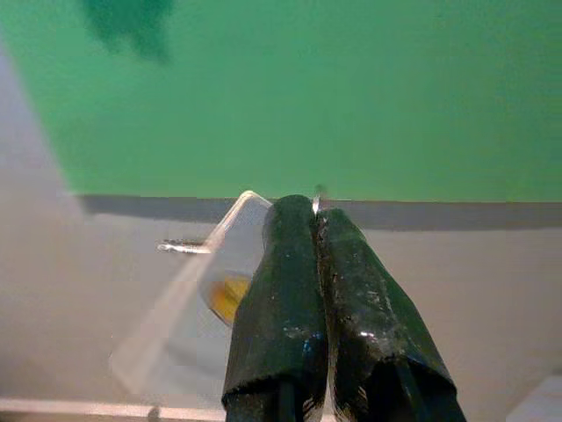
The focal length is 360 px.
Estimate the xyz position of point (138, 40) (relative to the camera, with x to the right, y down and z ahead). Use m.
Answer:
(-0.104, -0.123, 0.259)

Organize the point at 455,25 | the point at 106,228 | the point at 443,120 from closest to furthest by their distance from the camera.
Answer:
the point at 455,25 → the point at 443,120 → the point at 106,228

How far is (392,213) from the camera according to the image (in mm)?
331

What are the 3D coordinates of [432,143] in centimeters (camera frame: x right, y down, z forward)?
(12.1, -5.1, 28.2)

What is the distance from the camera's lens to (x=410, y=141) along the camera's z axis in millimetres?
283

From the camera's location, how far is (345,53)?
0.825ft

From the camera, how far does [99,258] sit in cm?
40.5

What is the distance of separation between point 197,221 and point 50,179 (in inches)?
5.72

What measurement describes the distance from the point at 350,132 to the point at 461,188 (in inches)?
4.31

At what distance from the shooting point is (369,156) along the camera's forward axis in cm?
29.4

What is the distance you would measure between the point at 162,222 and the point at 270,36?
0.693 ft

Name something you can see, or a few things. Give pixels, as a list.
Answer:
- keys (183, 248)

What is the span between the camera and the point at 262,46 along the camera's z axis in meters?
0.253

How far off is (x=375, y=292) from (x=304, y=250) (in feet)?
0.053

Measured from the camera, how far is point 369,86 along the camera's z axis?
26.3 centimetres

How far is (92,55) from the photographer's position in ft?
0.885

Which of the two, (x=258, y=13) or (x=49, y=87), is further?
(x=49, y=87)

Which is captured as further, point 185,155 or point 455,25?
point 185,155
